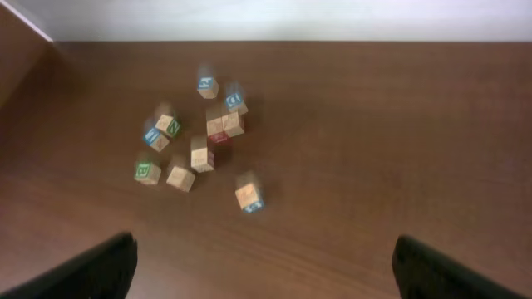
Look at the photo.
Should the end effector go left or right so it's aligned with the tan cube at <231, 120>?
Left.
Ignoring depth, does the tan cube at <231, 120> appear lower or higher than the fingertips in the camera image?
Higher.
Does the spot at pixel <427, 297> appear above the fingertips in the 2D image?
No.
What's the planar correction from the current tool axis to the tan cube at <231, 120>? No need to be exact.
Left 58 mm, down 78 mm.
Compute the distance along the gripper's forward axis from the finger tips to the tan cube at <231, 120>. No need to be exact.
Approx. 374 mm.
